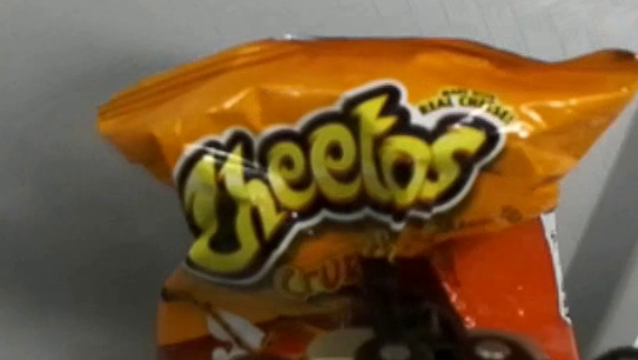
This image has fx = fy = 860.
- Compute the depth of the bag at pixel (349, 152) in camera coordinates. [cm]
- about 15.1 centimetres
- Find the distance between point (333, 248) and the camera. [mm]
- about 157 millimetres
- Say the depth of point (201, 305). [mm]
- about 166 millimetres
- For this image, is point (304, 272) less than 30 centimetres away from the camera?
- yep
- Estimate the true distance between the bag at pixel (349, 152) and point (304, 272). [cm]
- about 2.4 centimetres
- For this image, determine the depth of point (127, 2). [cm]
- about 23.4 centimetres
